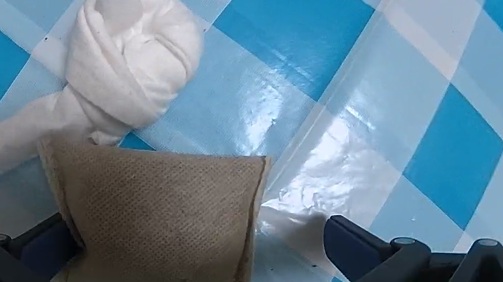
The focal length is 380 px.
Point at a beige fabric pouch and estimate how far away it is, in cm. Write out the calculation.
Location: (160, 223)
Endpoints: (62, 217), (253, 238)
Span in the image = √((253 − 62)² + (238 − 217)²) = 192 px
Physical span ≈ 6.8 cm
Distance from the camera = focal length × physical span / span in the image = 380 × 6.8 / 192 = 13.5 cm
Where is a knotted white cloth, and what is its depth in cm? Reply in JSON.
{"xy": [130, 65], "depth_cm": 12.1}
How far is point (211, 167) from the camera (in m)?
0.13
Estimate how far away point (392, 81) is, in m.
0.16
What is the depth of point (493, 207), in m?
0.16
